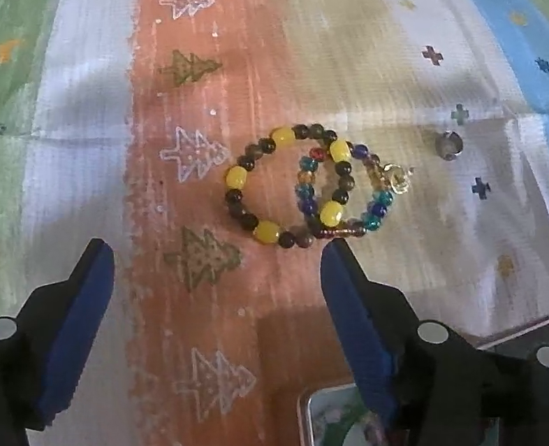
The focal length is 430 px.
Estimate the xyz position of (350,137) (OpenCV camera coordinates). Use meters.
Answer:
(0.050, -0.054, 0.274)

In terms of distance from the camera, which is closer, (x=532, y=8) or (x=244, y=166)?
(x=244, y=166)

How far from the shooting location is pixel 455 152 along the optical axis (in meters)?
0.277

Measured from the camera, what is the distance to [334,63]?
29.4cm

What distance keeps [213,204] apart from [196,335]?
0.076 metres

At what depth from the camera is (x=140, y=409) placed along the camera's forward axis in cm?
19.3

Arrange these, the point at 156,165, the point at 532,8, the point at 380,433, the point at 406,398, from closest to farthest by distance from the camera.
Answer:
the point at 406,398 → the point at 380,433 → the point at 156,165 → the point at 532,8

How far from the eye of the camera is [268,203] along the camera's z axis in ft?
0.827

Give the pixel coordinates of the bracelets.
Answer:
(303,185)

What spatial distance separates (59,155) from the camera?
0.235 meters

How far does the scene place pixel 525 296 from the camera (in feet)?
0.823

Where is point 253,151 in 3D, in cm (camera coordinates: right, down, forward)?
(-1.3, -4.4, 26.2)

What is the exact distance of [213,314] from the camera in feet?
0.726

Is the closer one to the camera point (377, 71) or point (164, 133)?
point (164, 133)

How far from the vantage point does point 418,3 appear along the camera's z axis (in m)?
0.333

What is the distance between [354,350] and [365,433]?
14.5 cm

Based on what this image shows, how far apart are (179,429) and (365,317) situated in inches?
5.72

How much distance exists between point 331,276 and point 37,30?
0.290m
